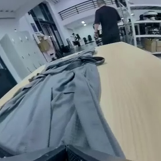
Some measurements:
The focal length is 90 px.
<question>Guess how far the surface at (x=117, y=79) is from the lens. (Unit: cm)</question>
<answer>Roughly 25cm.</answer>
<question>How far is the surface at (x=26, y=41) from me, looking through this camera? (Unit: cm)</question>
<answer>Roughly 228cm.</answer>
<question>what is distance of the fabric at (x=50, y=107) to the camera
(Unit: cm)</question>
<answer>Roughly 19cm.</answer>
